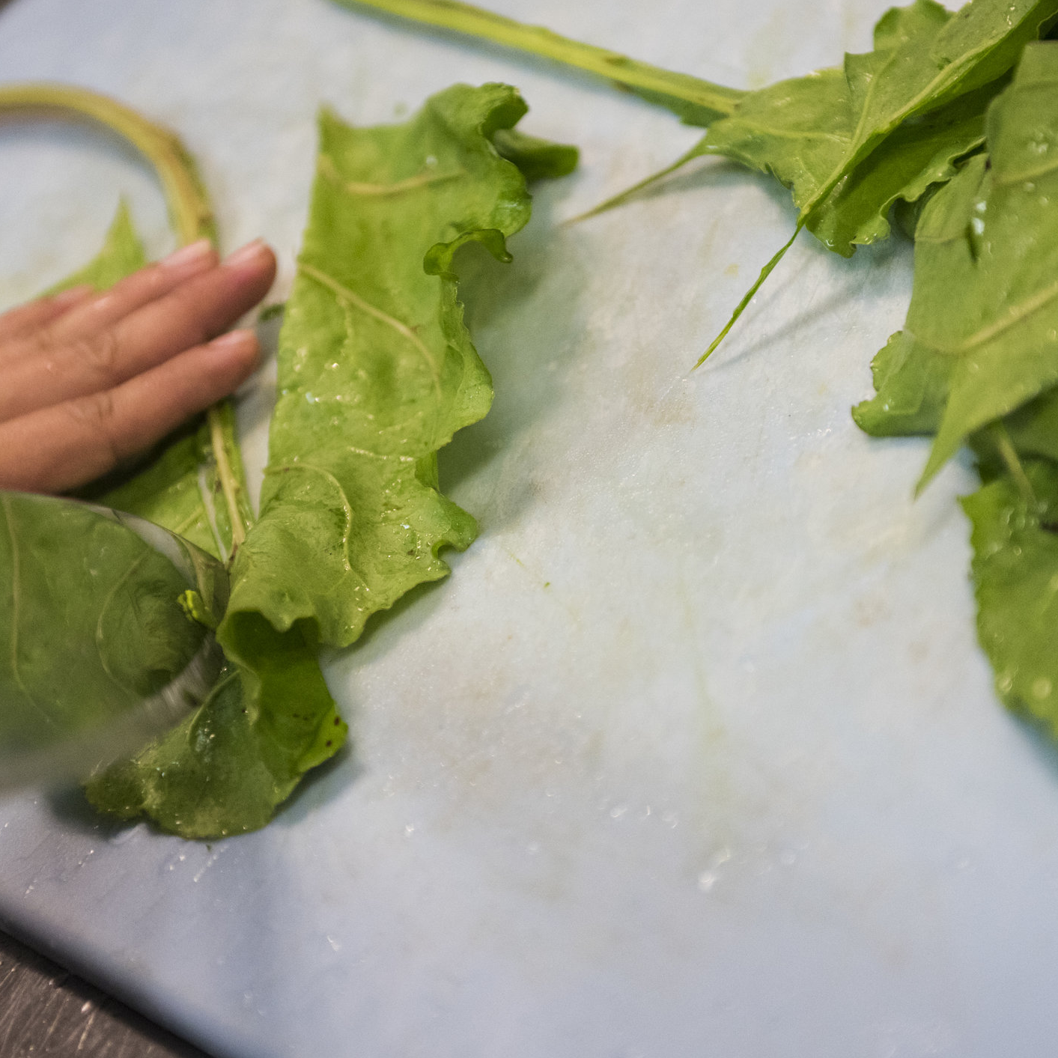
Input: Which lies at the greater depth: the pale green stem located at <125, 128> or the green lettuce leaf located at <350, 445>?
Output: pale green stem
